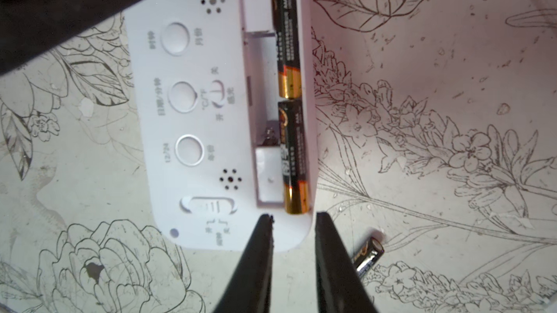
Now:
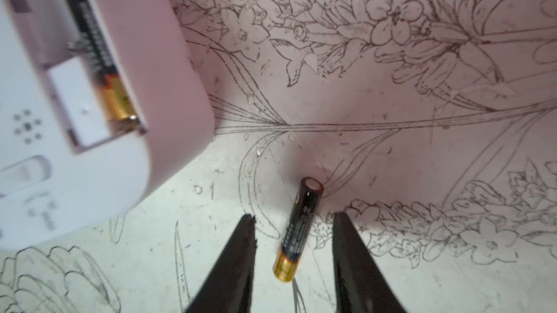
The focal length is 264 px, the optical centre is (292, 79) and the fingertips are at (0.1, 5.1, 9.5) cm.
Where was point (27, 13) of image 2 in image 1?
[253, 107]
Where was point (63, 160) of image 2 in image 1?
[248, 207]
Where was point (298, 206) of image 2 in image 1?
[361, 255]
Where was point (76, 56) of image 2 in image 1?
[277, 147]
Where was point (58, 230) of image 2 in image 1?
[223, 246]
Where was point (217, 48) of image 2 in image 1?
[335, 129]
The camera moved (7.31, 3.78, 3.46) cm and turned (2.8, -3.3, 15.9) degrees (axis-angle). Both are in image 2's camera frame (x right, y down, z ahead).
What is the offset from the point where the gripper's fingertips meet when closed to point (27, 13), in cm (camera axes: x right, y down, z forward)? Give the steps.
Match in image 1: (253, 107)
Lens distortion: small
With the camera's turn undone = (253, 107) rotated by (-2.8, 3.3, -15.9) degrees = (279, 127)
Shift in x = 279 - 27 = 252 px
Pixels from centre = 279 - 292 = -13 px
Depth = (focal length * move right - pixels from centre * move ahead) / shift = (264 * 7.31 - (-13) * 3.46) / 252 = (1929.84 - (-44.98)) / 252 = 1974.82 / 252 = 7.8 cm
Right of the camera ~ -7.8 cm
Down from the camera ~ -1.8 cm
From the fingertips = (right, down, depth) - fingertips = (-7.8, -1.8, 7.8) - (0.1, 5.1, 9.5) = (-7.9, -6.9, -1.7) cm
Between the fingers? no
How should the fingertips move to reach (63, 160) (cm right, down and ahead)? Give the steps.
Match in image 1: (248, 207)
Lens distortion: small
With the camera's turn undone = (248, 207) rotated by (-2.8, 3.3, -15.9) degrees = (302, 228)
Shift in x = 302 - 63 = 239 px
Pixels from centre = 302 - 292 = 10 px
Depth = (focal length * move right - pixels from centre * move ahead) / shift = (264 * 7.31 - 10 * 3.46) / 239 = (1929.84 - 34.6) / 239 = 1895.24 / 239 = 7.9 cm
Right of the camera = (x - centre x) * depth / focal length = (63 - 292) * 7.9 / 264 = -6.9 cm
Down from the camera = (y - centre y) * depth / focal length = (160 - 79) * 7.9 / 264 = 2.4 cm
From the fingertips = (right, down, depth) - fingertips = (-6.9, 2.4, 7.9) - (0.1, 5.1, 9.5) = (-7.0, -2.7, -1.6) cm
Between the fingers? no
